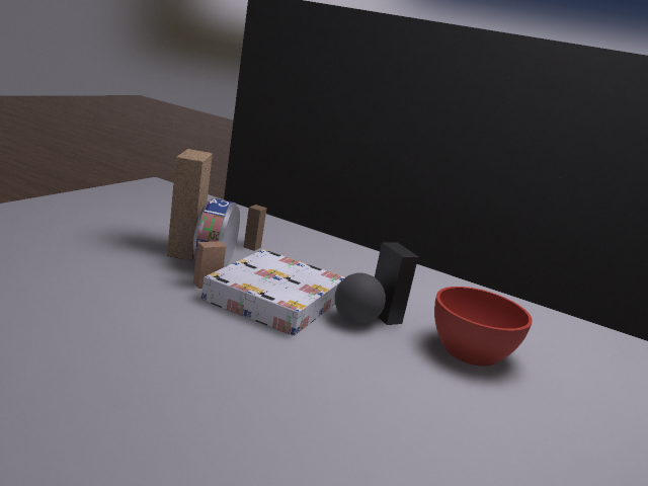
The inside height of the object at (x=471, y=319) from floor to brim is 51 mm.
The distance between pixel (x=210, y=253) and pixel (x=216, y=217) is 52 mm.
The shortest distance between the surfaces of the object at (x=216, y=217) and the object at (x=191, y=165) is 11 mm.
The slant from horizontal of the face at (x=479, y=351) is 65 deg.
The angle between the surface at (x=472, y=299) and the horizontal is 82 deg.
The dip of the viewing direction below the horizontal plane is 19 deg.
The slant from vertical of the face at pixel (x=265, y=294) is 88 deg.
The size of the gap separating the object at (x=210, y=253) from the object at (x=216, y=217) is 5 mm.
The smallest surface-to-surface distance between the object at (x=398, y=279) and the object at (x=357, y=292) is 4 mm.
